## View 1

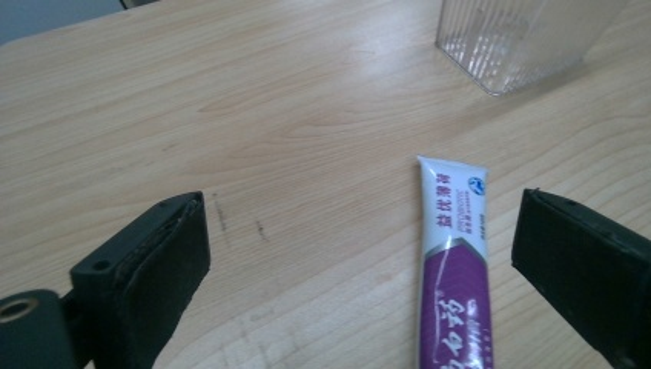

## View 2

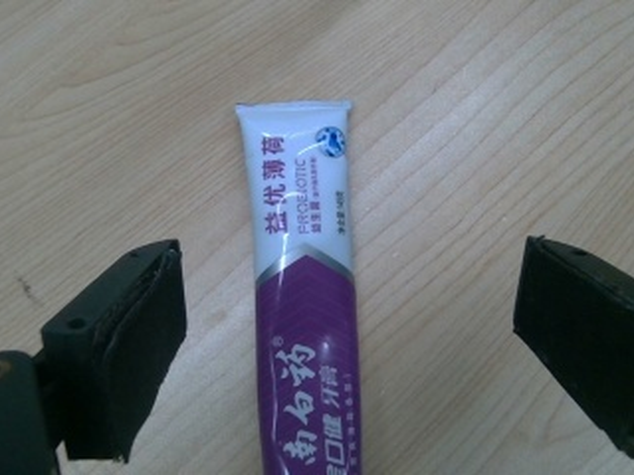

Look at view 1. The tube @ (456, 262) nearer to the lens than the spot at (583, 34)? yes
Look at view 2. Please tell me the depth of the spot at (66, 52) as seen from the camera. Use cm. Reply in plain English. Depth: 19.0 cm.
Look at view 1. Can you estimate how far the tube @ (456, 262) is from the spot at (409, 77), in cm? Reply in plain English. 16.5 cm or so.
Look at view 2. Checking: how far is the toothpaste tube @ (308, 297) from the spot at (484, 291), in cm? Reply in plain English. Straight line: 6.8 cm.
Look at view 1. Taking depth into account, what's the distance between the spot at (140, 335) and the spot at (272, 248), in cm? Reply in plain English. Best guess: 13.8 cm.
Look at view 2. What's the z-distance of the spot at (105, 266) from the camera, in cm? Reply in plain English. Around 17.1 cm.
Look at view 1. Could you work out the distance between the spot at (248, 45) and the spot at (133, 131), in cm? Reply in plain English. Straight line: 12.7 cm.
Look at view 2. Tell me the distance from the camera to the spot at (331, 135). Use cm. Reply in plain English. 16.5 cm.
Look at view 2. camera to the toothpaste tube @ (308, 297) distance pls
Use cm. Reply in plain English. Roughly 14.7 cm.
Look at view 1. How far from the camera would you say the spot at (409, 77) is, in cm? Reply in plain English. Maybe 27.5 cm.
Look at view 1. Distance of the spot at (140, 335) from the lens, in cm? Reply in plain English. Roughly 6.3 cm.
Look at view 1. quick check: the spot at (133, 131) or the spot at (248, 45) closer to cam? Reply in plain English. The spot at (133, 131) is the nearer one.
